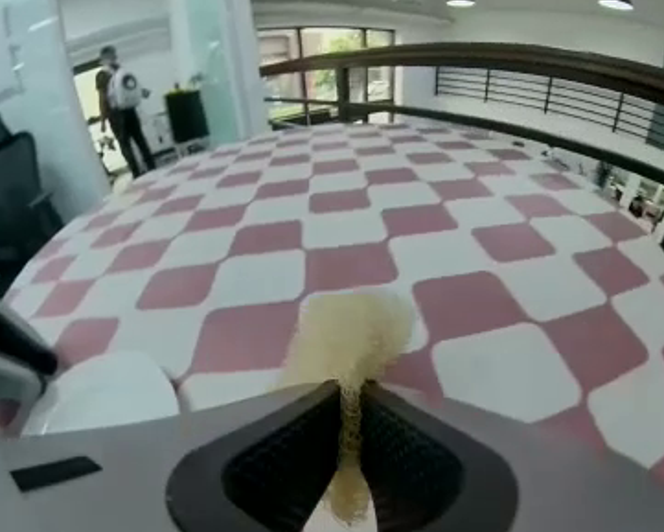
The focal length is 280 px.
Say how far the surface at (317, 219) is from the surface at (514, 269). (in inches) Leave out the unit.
8.9
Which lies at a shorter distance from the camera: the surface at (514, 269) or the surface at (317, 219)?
surface at (514, 269)
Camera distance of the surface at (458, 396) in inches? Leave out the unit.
6.3
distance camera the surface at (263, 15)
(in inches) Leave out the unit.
132.8
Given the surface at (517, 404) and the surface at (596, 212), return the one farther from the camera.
surface at (596, 212)
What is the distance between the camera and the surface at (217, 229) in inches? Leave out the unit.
13.6
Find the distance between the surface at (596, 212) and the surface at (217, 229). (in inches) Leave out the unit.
20.7
